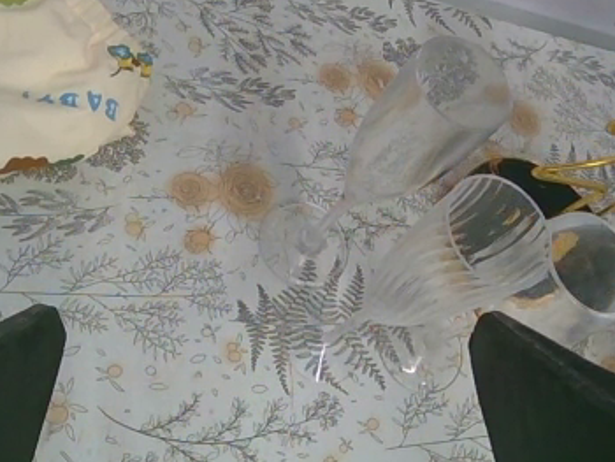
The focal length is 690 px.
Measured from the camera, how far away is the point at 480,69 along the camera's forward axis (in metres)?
0.332

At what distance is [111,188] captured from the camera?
464 millimetres

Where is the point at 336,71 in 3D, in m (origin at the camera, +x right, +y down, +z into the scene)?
(0.024, -0.135, 0.582)

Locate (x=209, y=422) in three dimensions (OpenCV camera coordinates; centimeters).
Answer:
(-6.2, 12.1, 42.7)

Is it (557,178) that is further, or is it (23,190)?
(557,178)

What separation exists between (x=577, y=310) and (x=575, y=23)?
502mm

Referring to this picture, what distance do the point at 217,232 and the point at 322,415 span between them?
0.474 feet

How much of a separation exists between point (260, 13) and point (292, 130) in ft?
0.376

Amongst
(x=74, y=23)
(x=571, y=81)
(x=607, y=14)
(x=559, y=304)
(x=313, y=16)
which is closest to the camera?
(x=559, y=304)

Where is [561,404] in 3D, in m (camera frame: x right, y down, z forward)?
(0.038, 0.026, 0.105)

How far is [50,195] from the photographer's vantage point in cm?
44.6

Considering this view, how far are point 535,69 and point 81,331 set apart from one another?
49.5 centimetres

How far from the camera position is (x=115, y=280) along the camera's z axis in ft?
1.444

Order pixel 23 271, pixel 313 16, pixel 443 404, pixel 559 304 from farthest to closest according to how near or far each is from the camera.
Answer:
pixel 313 16, pixel 443 404, pixel 23 271, pixel 559 304

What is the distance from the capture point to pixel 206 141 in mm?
506

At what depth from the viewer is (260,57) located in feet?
1.827

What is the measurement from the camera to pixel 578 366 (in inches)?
4.31

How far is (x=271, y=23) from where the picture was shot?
0.576 m

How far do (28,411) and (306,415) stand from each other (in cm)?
33.9

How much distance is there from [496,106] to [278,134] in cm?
23.6

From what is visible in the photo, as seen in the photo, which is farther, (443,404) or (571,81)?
(571,81)

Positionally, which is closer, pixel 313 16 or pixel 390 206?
pixel 390 206

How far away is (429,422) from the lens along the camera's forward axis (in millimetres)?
484
